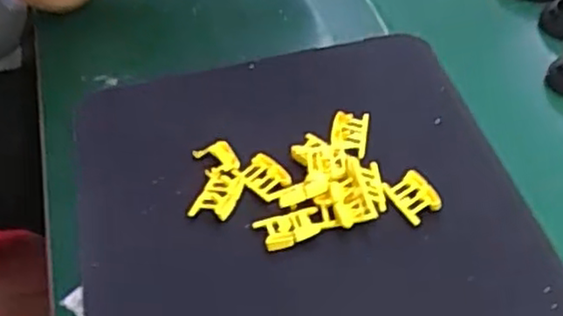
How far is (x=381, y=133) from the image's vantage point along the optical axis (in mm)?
544

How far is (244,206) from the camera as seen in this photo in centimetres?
48.5

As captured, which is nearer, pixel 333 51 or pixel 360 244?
pixel 360 244

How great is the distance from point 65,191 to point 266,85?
0.577 ft

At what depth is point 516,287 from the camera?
0.41m

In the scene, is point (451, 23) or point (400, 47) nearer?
point (400, 47)

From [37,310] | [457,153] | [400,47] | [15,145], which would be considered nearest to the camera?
[457,153]

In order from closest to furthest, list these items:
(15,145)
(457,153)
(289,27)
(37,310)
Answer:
(457,153), (289,27), (15,145), (37,310)

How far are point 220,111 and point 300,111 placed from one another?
0.210 ft

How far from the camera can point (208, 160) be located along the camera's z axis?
0.52m

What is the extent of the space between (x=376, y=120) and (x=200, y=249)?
0.591ft

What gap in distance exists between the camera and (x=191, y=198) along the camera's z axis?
498 millimetres

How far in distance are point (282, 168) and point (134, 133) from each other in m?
0.13

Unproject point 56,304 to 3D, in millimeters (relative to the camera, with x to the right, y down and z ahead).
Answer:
(-139, 93, 445)

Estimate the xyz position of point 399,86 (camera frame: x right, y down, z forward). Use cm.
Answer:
(9.8, -5.9, 55.7)

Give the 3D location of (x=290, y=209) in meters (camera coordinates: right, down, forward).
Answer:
(0.007, 0.036, 0.470)

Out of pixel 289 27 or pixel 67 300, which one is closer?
pixel 67 300

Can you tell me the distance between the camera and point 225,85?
0.58 m

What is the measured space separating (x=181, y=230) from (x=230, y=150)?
73mm

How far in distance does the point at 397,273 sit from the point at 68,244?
22.0 centimetres

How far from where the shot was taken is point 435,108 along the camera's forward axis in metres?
0.53

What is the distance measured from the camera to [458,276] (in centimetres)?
42.9

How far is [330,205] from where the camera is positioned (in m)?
0.47
